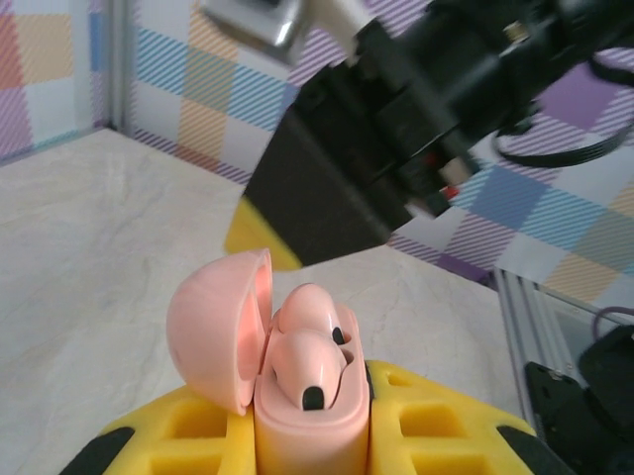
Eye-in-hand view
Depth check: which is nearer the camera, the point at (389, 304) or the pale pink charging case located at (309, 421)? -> the pale pink charging case located at (309, 421)
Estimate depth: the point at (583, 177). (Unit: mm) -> around 569 millimeters
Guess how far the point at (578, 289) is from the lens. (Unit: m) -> around 0.655 meters
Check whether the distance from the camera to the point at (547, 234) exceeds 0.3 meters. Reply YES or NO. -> YES
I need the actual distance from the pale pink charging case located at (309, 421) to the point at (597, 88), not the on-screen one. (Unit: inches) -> around 24.6 inches
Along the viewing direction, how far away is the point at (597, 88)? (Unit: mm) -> around 504 millimeters
